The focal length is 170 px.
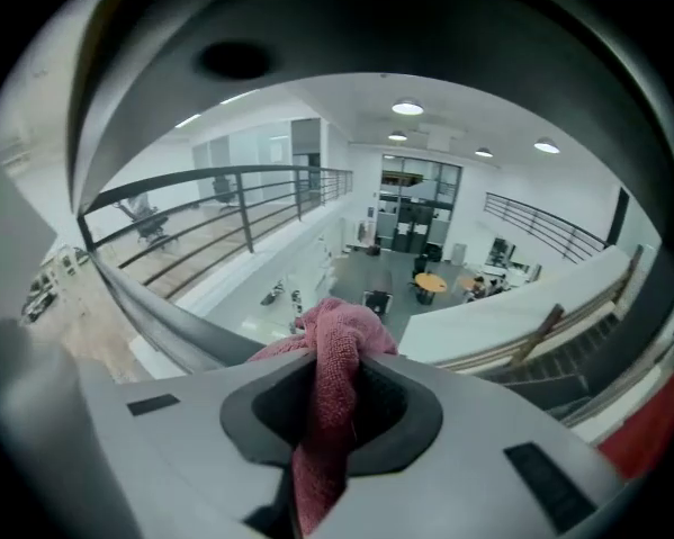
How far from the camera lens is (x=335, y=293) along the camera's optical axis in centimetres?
629.3

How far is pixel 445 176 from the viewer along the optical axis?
22.699 feet

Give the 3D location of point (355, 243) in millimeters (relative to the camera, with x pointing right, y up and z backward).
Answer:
(1000, 1440, -9397)

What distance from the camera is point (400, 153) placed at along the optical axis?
6.720 metres

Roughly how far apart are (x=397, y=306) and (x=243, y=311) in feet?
17.307

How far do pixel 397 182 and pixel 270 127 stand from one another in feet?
20.166

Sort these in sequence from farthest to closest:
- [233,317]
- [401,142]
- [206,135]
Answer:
[401,142], [206,135], [233,317]

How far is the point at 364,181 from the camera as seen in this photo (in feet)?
25.315

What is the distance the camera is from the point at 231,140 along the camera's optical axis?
454.9 cm

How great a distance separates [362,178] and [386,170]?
125.9 centimetres

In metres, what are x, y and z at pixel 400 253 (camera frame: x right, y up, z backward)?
(3.559, 0.888, -9.319)

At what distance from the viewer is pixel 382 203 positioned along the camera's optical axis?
27.421 feet

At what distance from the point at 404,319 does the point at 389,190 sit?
20.424ft

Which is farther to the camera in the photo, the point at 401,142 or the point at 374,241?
the point at 374,241

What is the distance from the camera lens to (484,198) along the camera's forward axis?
21.152 feet

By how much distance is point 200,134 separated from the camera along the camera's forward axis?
4503 mm

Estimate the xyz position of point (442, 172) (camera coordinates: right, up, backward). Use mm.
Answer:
(5131, 4680, -6873)

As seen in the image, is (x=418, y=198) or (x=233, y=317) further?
(x=418, y=198)

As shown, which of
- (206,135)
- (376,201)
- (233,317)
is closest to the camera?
(233,317)

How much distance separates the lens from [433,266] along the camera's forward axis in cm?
823.8

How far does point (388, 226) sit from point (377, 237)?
90.3cm

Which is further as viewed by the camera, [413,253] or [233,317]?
[413,253]

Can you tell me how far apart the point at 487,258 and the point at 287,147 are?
11.132m
